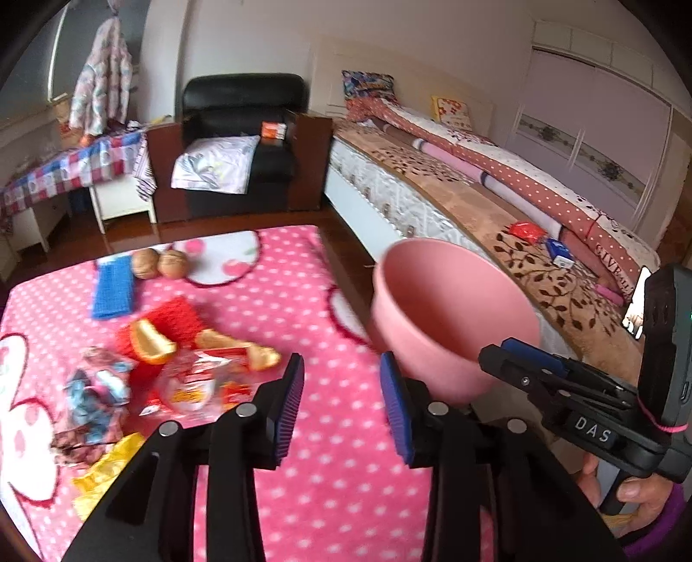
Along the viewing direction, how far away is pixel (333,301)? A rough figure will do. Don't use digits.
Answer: Two hundred seventy-two millimetres.
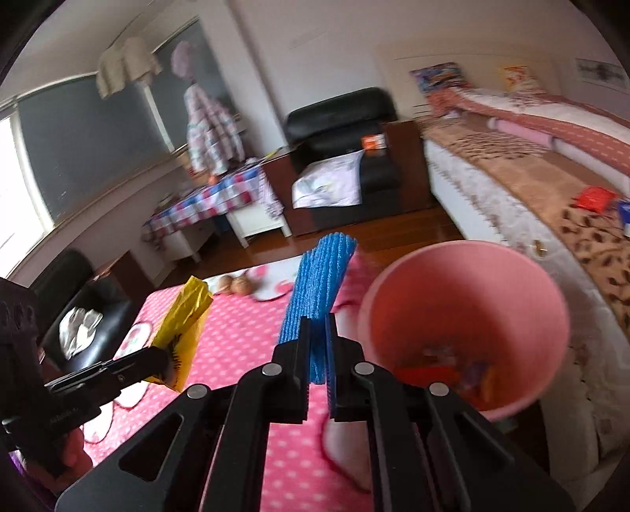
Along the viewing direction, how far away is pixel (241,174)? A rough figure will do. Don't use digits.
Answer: One thousand four hundred twelve millimetres.
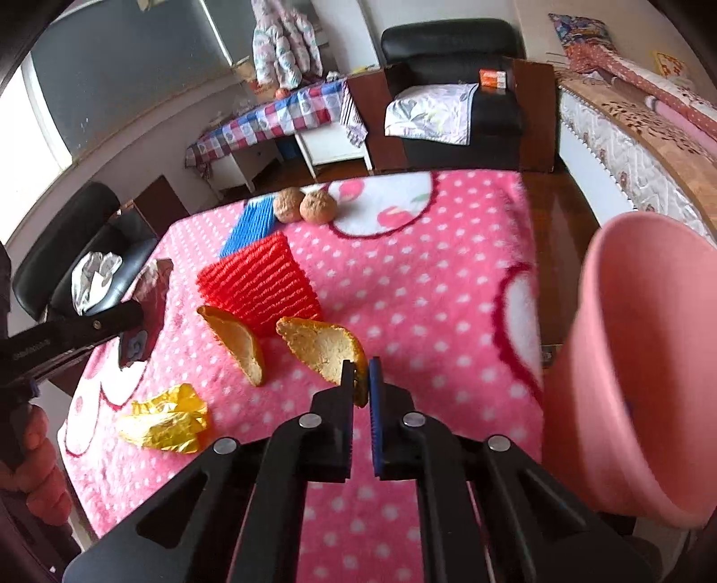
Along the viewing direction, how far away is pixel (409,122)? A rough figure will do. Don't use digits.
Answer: One thousand six millimetres.
